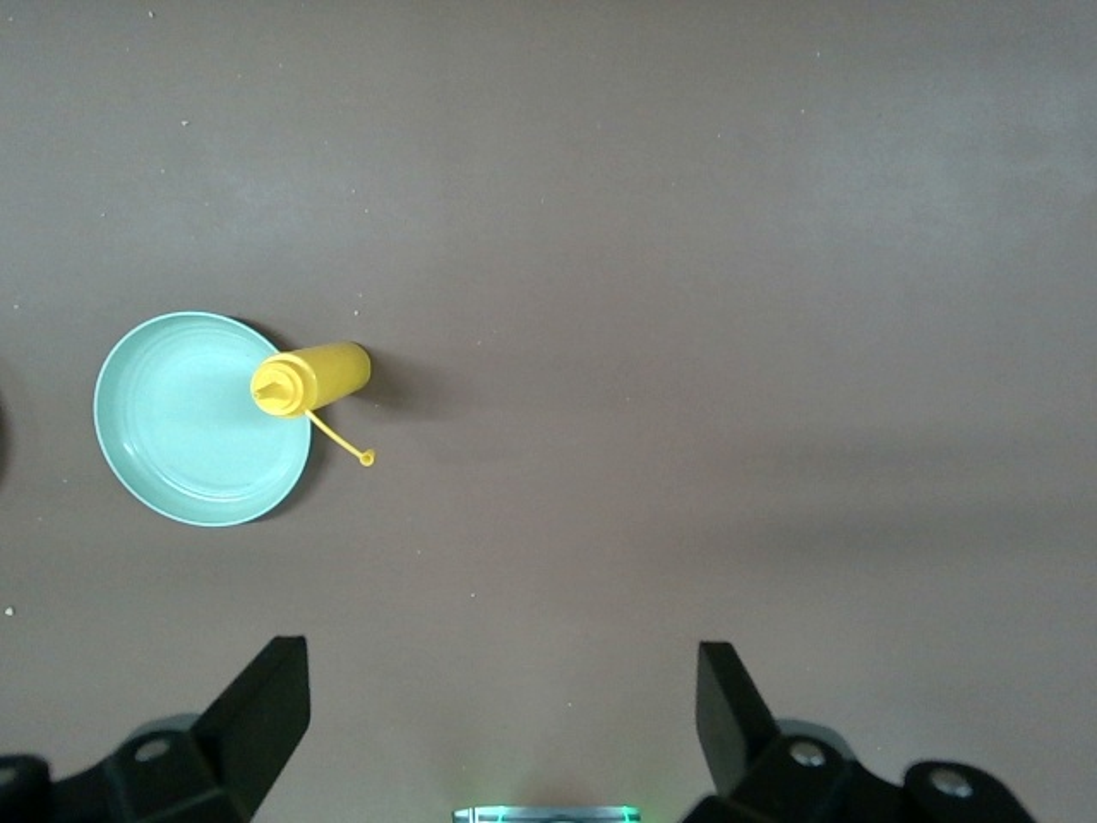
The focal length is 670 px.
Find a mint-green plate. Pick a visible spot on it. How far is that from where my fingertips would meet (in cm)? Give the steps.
Where the fingertips would meet: at (509, 656), depth ≈ 16.4 cm
Mint-green plate: at (189, 441), depth ≈ 61.8 cm
Ahead = object depth − fingertip depth = 61.8 − 16.4 = 45.4 cm
Right of the fingertips ≈ -33.0 cm
Down from the fingertips ≈ -3.4 cm
Total distance = √(ahead² + right² + down²) = √(45.4² + (-33.0)² + (-3.4)²) = 56.2 cm
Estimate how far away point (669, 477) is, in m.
0.622
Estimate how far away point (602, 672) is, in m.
0.662
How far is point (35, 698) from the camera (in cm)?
68.1
